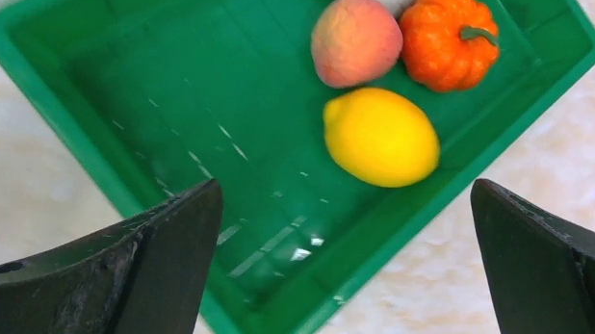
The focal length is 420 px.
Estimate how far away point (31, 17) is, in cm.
22.2
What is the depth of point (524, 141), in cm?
39.1
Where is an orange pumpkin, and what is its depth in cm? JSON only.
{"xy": [449, 27], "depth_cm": 31.2}
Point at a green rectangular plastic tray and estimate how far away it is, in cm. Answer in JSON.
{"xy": [151, 51], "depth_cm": 29.1}
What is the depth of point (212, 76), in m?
0.303
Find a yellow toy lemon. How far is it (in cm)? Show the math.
Position in the image: (378, 128)
Edge pixels: (360, 88), (400, 185)
Apparent size = sqrt((400 - 360)**2 + (185 - 88)**2) = 105 px
Real size ~ 7.2 cm
Distance from the camera = focal length * real size / apparent size = 420 * 7.2 / 105 = 28.8 cm
